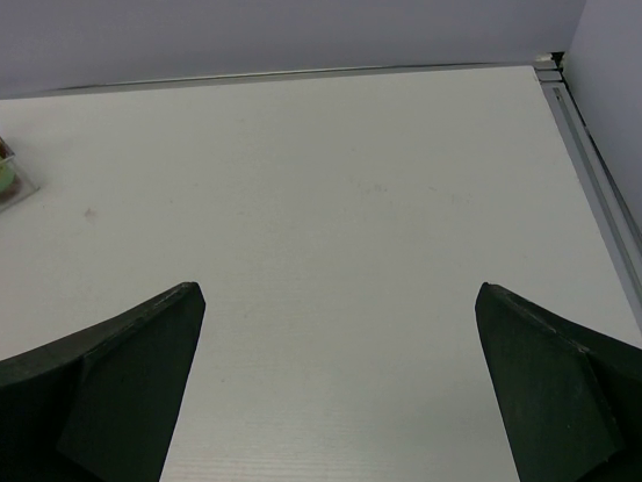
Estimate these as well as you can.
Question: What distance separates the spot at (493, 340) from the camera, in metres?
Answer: 0.129

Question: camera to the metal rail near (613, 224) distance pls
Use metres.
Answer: 0.517

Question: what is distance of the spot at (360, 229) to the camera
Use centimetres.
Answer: 52.8

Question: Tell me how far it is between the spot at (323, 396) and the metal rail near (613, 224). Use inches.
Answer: 15.2

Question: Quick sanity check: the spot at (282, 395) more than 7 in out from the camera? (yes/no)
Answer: yes

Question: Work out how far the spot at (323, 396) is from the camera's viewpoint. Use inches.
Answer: 16.6

